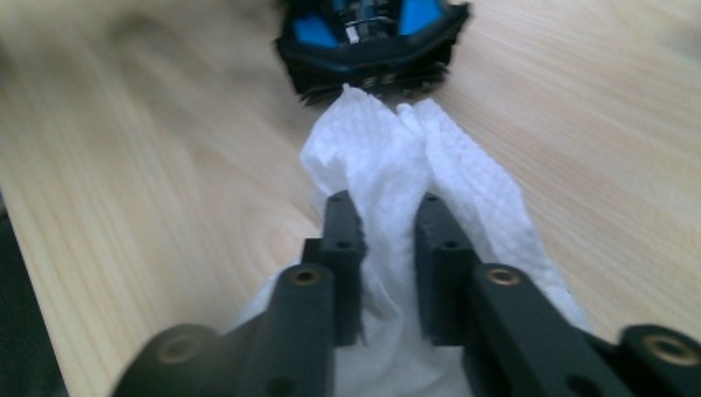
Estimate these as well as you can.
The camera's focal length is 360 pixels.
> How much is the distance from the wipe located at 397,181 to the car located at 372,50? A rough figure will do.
5 cm.
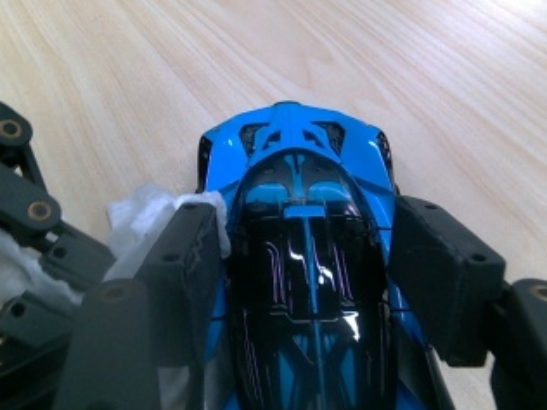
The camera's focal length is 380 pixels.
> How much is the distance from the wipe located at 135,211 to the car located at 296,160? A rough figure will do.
5 cm.
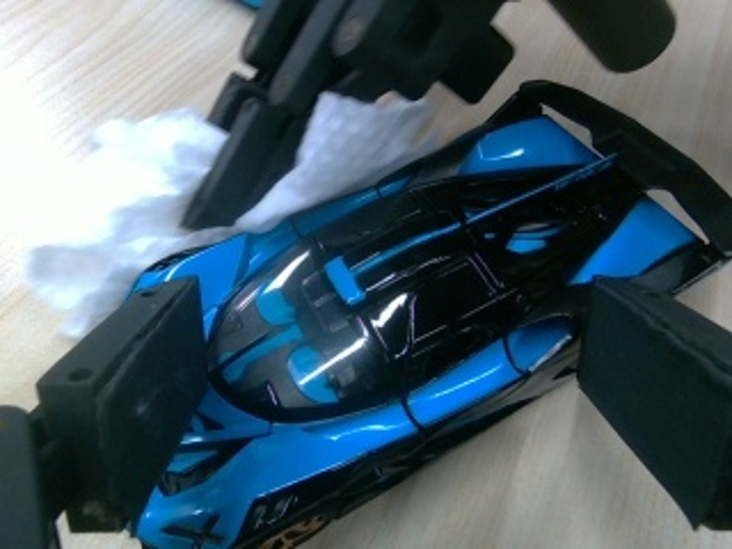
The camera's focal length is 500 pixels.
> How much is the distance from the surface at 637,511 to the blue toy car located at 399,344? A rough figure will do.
6 cm.
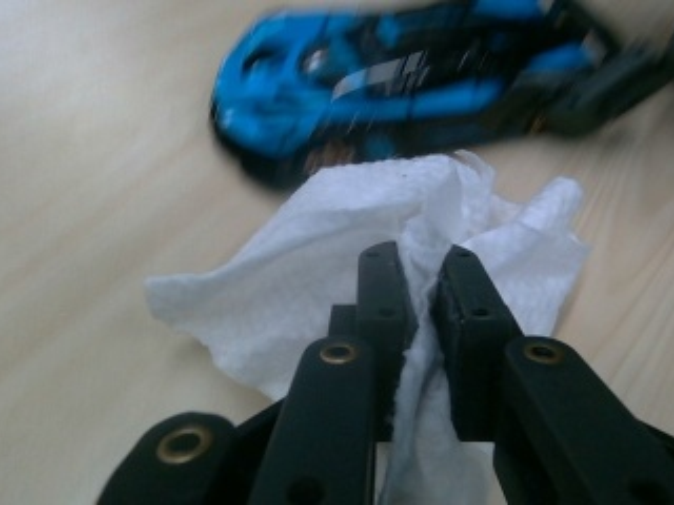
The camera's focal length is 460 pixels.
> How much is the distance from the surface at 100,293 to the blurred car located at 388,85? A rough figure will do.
11 cm.
